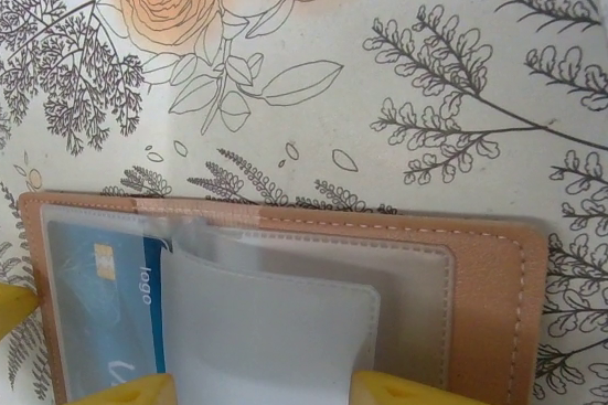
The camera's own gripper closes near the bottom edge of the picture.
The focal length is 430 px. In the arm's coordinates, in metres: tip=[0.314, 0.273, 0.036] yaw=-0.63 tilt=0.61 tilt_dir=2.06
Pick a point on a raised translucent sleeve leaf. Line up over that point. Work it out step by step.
Raised translucent sleeve leaf: at (266, 341)
Going straight down, the gripper lands at: (294, 364)
Offset right in the image ≈ -0.008 m
Offset up in the image ≈ 0.006 m
Image right, in the arm's axes = (cos(yaw), sin(yaw)) = (cos(-0.63), sin(-0.63)) = (0.808, -0.589)
Image up, in the arm's axes = (-sin(yaw), cos(yaw)) = (0.589, 0.808)
Move = offset right · image right + offset up · image up = -0.008 · (0.808, -0.589) + 0.006 · (0.589, 0.808) = (-0.003, 0.010) m
Target = tip + move = (0.314, 0.273) + (-0.003, 0.010) = (0.311, 0.283) m
Distance to move = √((-0.003)² + 0.010²) = 0.010 m
Lined up to begin with (within 0.02 m)? 0.010 < 0.02, so yes
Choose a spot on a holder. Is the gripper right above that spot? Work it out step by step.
Holder: at (497, 285)
Going straight down, the gripper lands at: (294, 364)
Offset right in the image ≈ 0.041 m
Offset up in the image ≈ 0.026 m
Image right, in the arm's axes = (cos(yaw), sin(yaw)) = (cos(-0.63), sin(-0.63)) = (0.808, -0.589)
Image up, in the arm's axes = (-sin(yaw), cos(yaw)) = (0.589, 0.808)
Move = offset right · image right + offset up · image up = 0.041 · (0.808, -0.589) + 0.026 · (0.589, 0.808) = (0.048, -0.003) m
Target = tip + move = (0.314, 0.273) + (0.048, -0.003) = (0.362, 0.270) m
Distance to move = √(0.048² + (-0.003)²) = 0.048 m
Lined up (within 0.02 m)? 0.048 ≥ 0.02, so no
